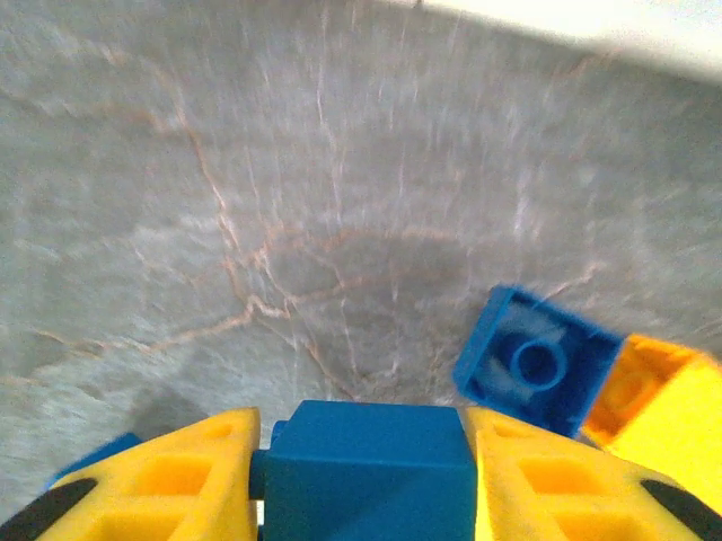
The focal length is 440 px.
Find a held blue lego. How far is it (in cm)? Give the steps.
Location: (366, 467)
Endpoints: (264, 470), (475, 470)
Apparent size = 475 − 264 = 211 px
True size ≈ 3.6 cm
Depth = focal length × true size / apparent size = 440 × 3.6 / 211 = 7.5 cm
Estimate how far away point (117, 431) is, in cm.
14.6
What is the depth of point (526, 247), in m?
0.135
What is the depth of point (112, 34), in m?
0.148
